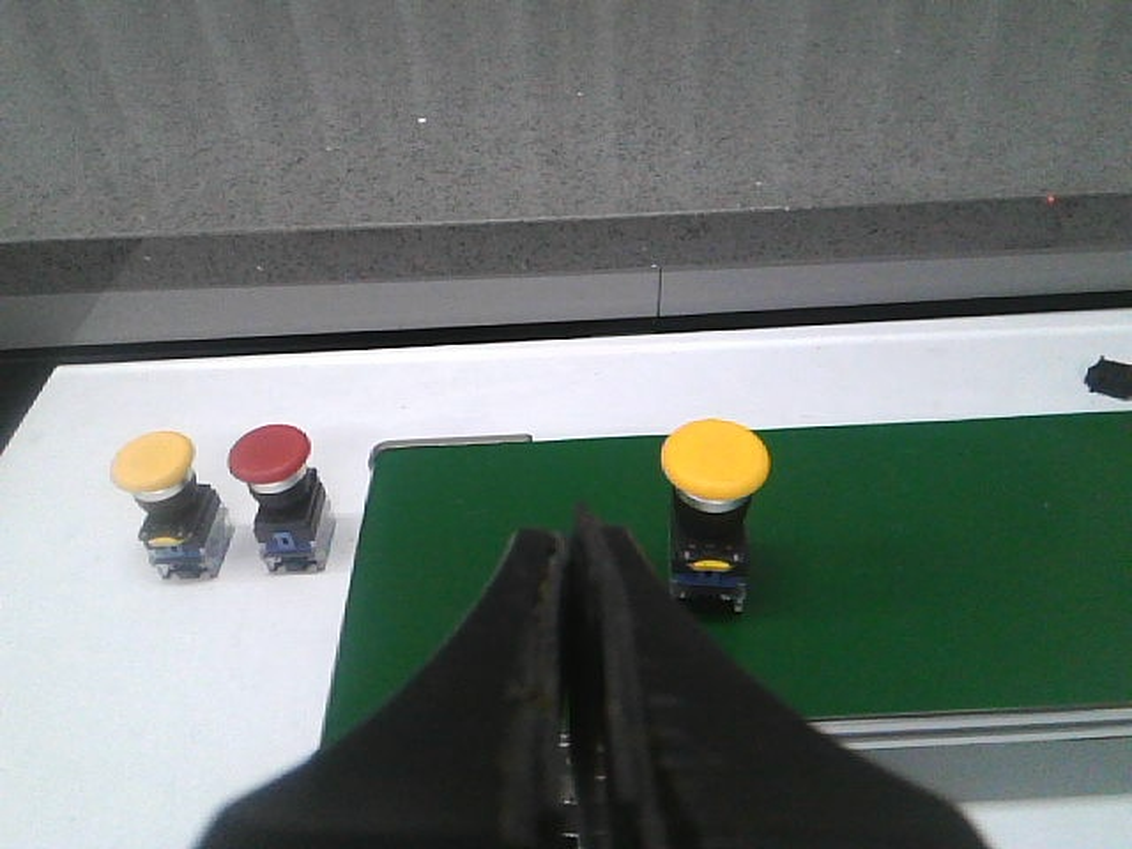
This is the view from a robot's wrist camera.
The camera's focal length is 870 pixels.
Prompt: What's the red button at (269, 451)'s width?
Response: Just about 1.4 inches.

Prompt: Tell me the width of the yellow button at (713, 458) in the real world.
Response: About 1.5 inches.

Prompt: When you look at this photo, can you tell me which of the two, the red button at (269, 451) or the yellow button at (713, 458), is positioned farther away from the camera that took it?
Response: The red button, it's more distant.

